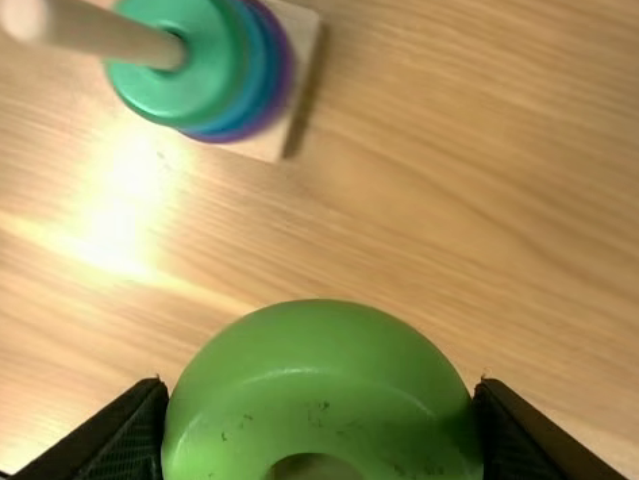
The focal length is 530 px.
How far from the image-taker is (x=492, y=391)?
0.087m

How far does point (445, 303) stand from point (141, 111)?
0.207 m

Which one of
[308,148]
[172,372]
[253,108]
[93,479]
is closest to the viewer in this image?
[93,479]

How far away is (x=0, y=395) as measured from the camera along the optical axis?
36.1 cm

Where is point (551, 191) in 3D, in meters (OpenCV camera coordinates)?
(0.133, -0.028, 0.299)

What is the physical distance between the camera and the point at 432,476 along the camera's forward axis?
0.082 metres

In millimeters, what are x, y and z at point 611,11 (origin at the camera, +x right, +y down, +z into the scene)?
(156, -122, 272)

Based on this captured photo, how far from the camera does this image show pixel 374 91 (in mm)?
292

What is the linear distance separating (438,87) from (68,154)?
8.78 inches

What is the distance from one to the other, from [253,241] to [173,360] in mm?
98

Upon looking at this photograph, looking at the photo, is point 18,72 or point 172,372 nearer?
point 18,72

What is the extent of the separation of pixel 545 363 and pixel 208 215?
0.226m

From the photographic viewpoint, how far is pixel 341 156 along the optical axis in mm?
303

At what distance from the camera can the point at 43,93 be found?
1.008 ft

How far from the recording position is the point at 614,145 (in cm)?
29.0

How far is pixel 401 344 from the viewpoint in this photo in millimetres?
83

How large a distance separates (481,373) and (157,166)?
0.236m

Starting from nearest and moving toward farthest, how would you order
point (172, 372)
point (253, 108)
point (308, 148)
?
point (253, 108) < point (308, 148) < point (172, 372)

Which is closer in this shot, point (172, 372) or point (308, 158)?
point (308, 158)

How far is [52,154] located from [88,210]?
0.130 feet

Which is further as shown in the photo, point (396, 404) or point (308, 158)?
point (308, 158)

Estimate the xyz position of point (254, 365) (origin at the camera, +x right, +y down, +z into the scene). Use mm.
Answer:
(-10, 19, 79)

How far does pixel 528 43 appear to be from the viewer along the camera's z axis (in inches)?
11.01
